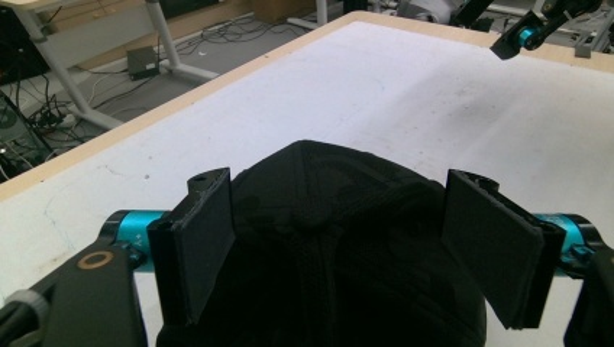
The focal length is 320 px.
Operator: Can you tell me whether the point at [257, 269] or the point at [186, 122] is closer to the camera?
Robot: the point at [257, 269]
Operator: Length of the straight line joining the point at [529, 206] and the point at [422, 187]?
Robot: 188 mm
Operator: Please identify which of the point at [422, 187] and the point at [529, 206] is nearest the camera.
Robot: the point at [422, 187]
